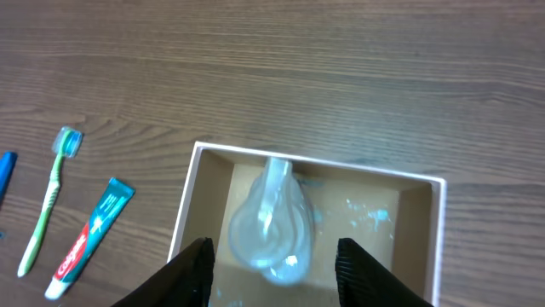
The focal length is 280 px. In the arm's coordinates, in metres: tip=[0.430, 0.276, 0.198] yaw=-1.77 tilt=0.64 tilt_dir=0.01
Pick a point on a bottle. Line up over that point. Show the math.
Bottle: at (271, 228)
Going straight down, the gripper lands at: (283, 239)
Offset right in the picture ≈ -0.006 m
Offset up in the picture ≈ 0.005 m
Picture right, in the arm's axes = (cos(yaw), sin(yaw)) = (cos(-1.77), sin(-1.77)) = (-0.198, -0.980)
Picture up, in the arm's axes = (-sin(yaw), cos(yaw)) = (0.980, -0.198)
Move = offset right × picture right + offset up × picture up = -0.006 × (-0.198, -0.980) + 0.005 × (0.980, -0.198) = (0.006, 0.005) m
New position = tip + move = (0.430, 0.276) + (0.006, 0.005) = (0.436, 0.281) m
Length of the move = √(0.006² + 0.005²) = 0.008 m
Lined up before the move (within 0.02 m)? 0.008 < 0.02, so yes
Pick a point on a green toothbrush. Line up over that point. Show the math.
Green toothbrush: at (66, 143)
Going straight down, the gripper lands at: (283, 239)
Offset right in the picture ≈ -0.298 m
Offset up in the picture ≈ 0.094 m
Picture right, in the arm's axes = (cos(yaw), sin(yaw)) = (cos(-1.77), sin(-1.77)) = (-0.198, -0.980)
Picture up, in the arm's axes = (-sin(yaw), cos(yaw)) = (0.980, -0.198)
Move = offset right × picture right + offset up × picture up = -0.298 × (-0.198, -0.980) + 0.094 × (0.980, -0.198) = (0.151, 0.273) m
New position = tip + move = (0.430, 0.276) + (0.151, 0.273) = (0.581, 0.549) m
Length of the move = √(0.151² + 0.273²) = 0.312 m
Lined up before the move (within 0.02 m)? 0.312 ≥ 0.02, so no
